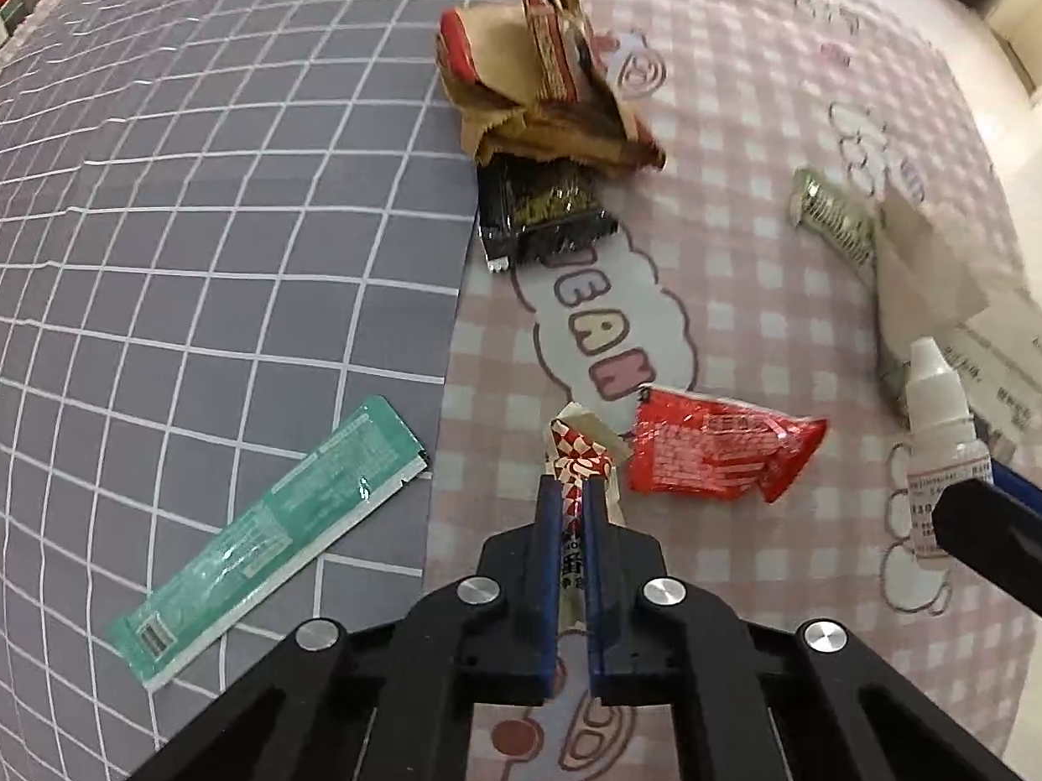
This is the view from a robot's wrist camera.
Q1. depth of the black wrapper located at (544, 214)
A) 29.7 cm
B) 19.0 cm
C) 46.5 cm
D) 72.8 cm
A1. B

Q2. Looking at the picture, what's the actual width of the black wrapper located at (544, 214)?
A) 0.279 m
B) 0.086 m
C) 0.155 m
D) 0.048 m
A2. D

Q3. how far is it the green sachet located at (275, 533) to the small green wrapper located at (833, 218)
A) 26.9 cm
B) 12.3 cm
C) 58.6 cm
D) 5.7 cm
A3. A

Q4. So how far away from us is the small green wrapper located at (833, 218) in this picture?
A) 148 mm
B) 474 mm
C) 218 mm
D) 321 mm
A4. C

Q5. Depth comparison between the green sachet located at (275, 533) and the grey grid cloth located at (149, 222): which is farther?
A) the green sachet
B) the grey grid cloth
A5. B

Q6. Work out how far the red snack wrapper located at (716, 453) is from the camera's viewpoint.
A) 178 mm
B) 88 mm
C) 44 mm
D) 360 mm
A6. A

